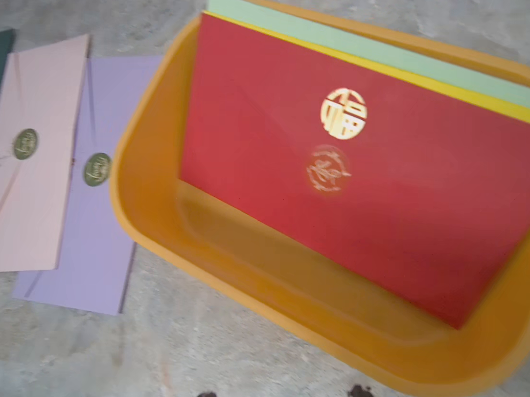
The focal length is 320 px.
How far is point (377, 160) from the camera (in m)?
0.18
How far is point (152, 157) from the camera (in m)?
0.23
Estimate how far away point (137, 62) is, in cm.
30.8
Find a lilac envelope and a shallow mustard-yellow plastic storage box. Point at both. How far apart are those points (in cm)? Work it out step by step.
Lilac envelope: pixel (86, 285), depth: about 26.5 cm
Shallow mustard-yellow plastic storage box: pixel (319, 287), depth: about 22.5 cm
Gap across the image: about 18.7 cm
Depth gap = 26.5 - 22.5 = 4.0 cm
Distance = sqrt(gap across the image^2 + depth gap^2) = sqrt(18.7^2 + 4.0^2) = 19.1 cm
